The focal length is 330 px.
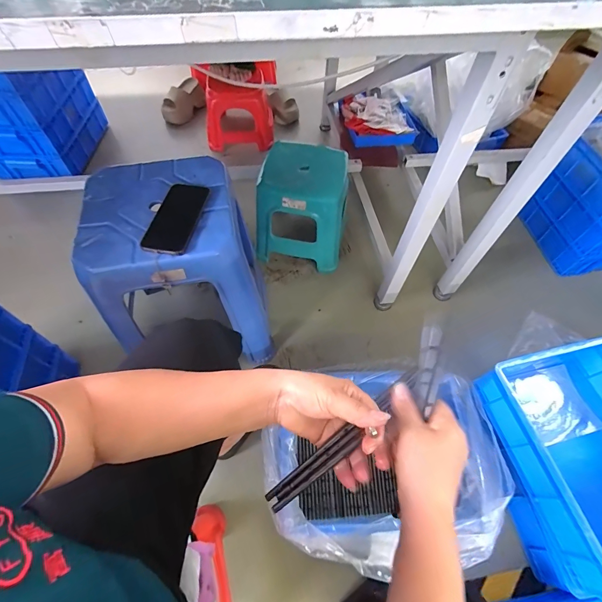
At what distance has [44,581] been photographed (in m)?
0.200

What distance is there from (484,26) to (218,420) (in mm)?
464

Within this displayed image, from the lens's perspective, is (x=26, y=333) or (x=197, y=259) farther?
(x=26, y=333)

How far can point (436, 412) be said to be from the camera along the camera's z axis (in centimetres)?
33.4

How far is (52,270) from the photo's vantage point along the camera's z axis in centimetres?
117.1

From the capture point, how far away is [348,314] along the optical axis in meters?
0.979

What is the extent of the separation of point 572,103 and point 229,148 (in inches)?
45.15

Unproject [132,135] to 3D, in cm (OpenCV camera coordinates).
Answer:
(-80.7, -79.2, 157.0)

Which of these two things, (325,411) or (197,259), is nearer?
(325,411)

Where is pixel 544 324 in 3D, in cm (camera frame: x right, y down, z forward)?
(65.7, 6.3, 88.2)

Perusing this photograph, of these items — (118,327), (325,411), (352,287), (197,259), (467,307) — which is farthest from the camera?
(467,307)

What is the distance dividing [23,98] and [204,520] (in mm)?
1358

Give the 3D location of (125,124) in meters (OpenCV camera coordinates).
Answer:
(-0.834, -0.839, 1.557)

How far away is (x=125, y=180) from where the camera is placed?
0.657m

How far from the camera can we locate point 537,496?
2.118 ft

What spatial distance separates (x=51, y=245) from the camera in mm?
1142

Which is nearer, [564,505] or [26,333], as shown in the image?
[564,505]

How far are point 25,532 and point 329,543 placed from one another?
20.82 inches

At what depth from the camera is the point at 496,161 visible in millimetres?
1245

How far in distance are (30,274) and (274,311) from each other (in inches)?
35.33

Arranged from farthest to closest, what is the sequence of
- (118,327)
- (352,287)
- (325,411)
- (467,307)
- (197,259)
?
1. (467,307)
2. (352,287)
3. (118,327)
4. (197,259)
5. (325,411)

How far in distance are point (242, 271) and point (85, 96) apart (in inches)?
51.37

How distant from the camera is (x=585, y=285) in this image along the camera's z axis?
107.5 centimetres
